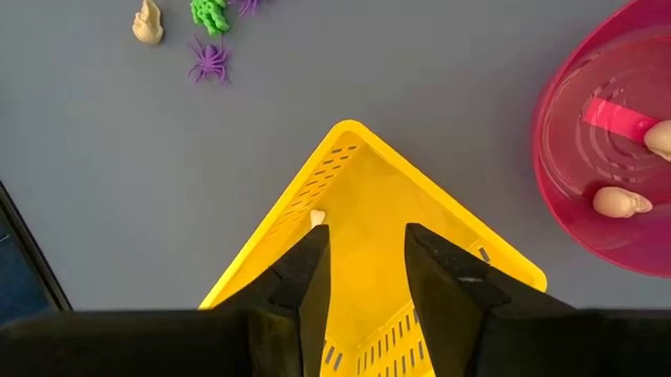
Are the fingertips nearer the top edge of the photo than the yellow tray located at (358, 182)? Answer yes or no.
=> No.
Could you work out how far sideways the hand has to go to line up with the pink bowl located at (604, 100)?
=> That's 12.0 cm to the right.
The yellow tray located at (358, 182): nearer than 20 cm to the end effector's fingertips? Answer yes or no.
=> yes
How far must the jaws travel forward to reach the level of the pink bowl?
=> Roughly 7.3 cm.
